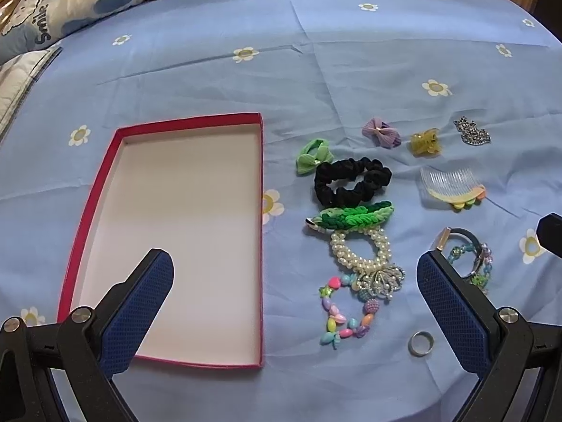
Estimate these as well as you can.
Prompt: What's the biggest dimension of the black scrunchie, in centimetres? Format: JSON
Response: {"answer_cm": 8.3}

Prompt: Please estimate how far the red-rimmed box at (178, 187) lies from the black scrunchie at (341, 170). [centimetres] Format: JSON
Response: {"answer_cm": 18.9}

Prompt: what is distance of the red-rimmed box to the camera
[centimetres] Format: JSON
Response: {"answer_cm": 32.6}

